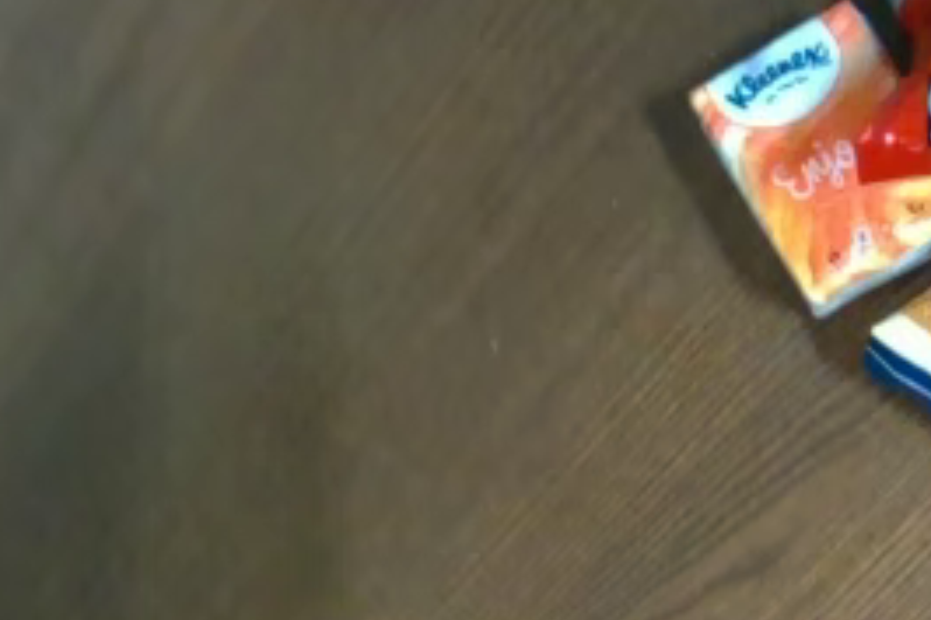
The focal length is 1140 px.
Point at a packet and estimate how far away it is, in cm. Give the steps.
Position in the image: (785, 106)
Endpoints: (770, 42), (904, 264)
Size in the image = √((904 - 770)² + (264 - 42)²) = 259 px
Physical size ≈ 7.4 cm
Depth = focal length · physical size / size in the image = 1140 · 7.4 / 259 = 32.6 cm
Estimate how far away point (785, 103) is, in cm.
32.1
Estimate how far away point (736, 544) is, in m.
0.35
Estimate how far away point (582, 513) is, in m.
0.37
